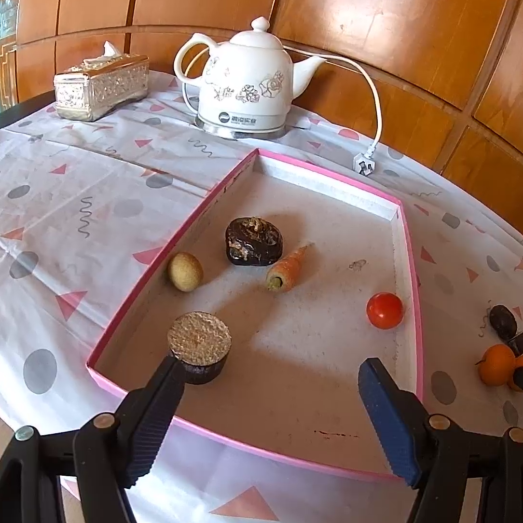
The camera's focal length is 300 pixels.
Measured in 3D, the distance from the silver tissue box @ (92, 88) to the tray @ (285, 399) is 0.531 meters.
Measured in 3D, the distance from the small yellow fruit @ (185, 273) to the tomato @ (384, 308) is 0.143 meters.
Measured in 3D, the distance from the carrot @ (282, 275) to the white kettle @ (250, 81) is 0.306 meters.
